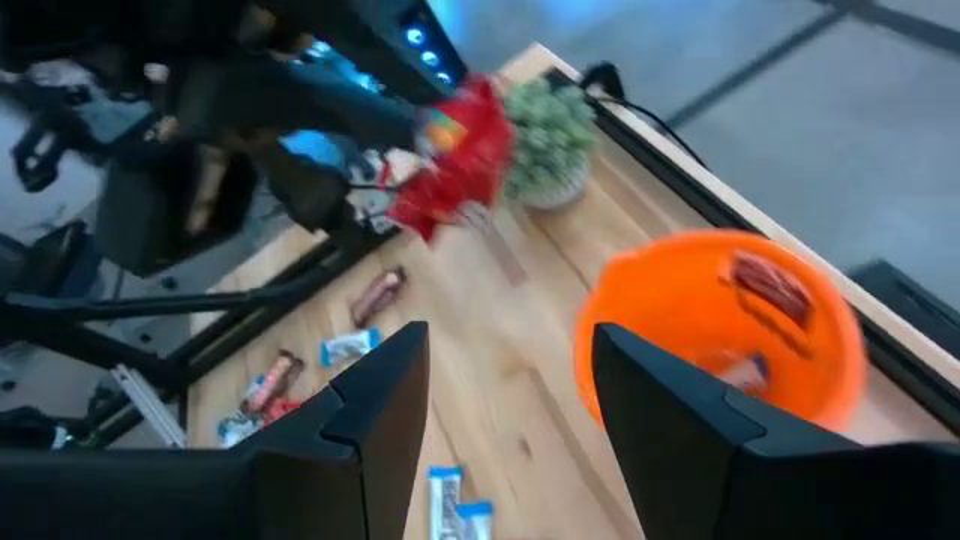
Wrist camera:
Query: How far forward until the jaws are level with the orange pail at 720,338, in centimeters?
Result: 26.8 cm from the fingertips.
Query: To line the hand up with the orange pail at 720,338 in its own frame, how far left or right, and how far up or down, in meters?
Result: Go 0.195 m right and 0.146 m down.
